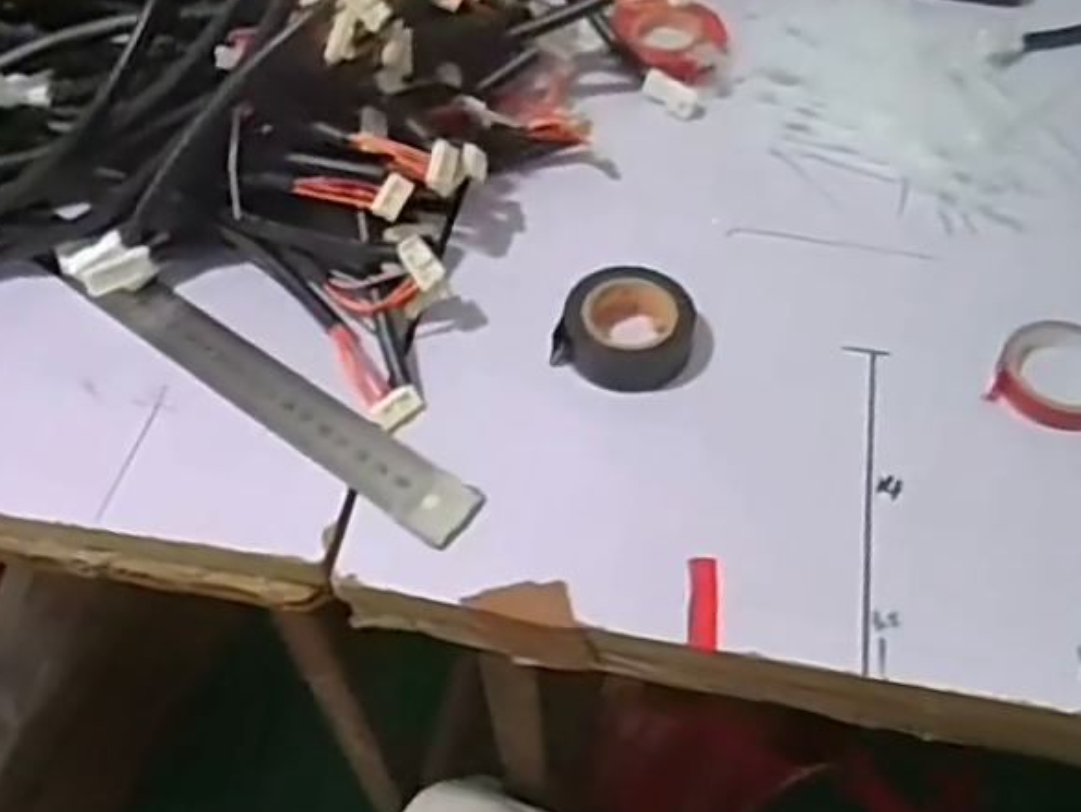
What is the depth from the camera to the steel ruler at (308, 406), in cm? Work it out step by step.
Opposite edges: (110, 294), (467, 526)
True size parallel to the image plane ≈ 16.8 cm
Size in the image = √((467 - 110)² + (526 - 294)²) = 426 px
Focal length ≈ 1060 px
Depth = focal length · true size / size in the image = 1060 · 16.8 / 426 = 41.8 cm
